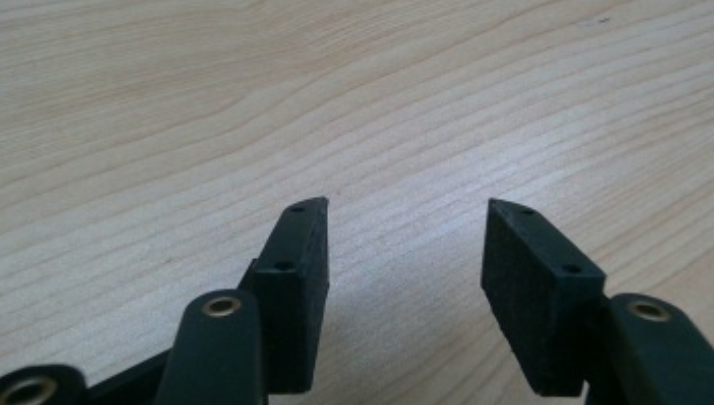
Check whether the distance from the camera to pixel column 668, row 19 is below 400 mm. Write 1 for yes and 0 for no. 1
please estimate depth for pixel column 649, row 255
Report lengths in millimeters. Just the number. 132
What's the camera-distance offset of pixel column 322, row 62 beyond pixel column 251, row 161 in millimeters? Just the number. 25
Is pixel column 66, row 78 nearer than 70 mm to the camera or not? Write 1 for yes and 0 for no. 0
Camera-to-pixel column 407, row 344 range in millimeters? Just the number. 116
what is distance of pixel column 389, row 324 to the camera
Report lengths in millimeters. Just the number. 119
